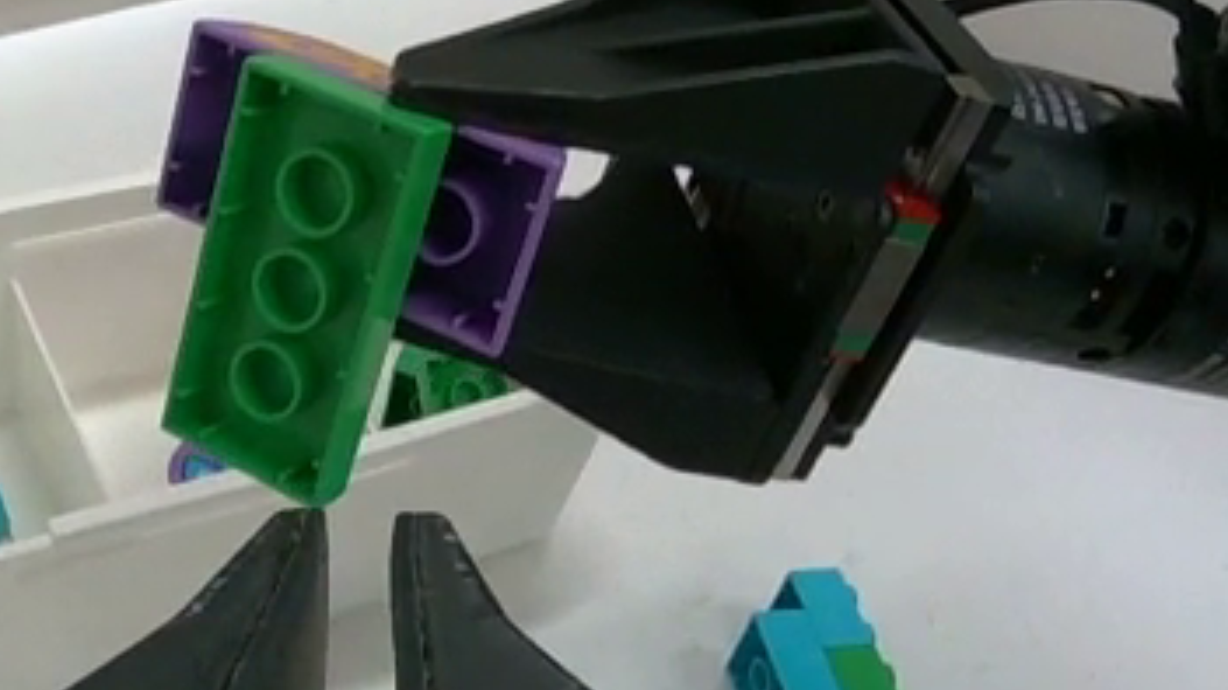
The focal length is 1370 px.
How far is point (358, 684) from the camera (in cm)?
44.7
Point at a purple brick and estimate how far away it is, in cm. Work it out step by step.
Position in the image: (498, 187)
Endpoints: (451, 337), (513, 137)
Span in pixels = √((513 − 451)² + (337 − 137)²) = 209 px
Real span ≈ 3.3 cm
Distance = focal length × real span ÷ span in pixels = 1370 × 3.3 ÷ 209 = 21.6 cm
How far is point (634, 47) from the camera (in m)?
0.22
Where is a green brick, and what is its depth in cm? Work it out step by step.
Position in the image: (327, 187)
Endpoints: (201, 253), (396, 309)
Span in pixels = √((396 − 201)² + (309 − 253)²) = 203 px
Real span ≈ 3.3 cm
Distance = focal length × real span ÷ span in pixels = 1370 × 3.3 ÷ 203 = 22.3 cm
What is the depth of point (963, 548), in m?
0.53
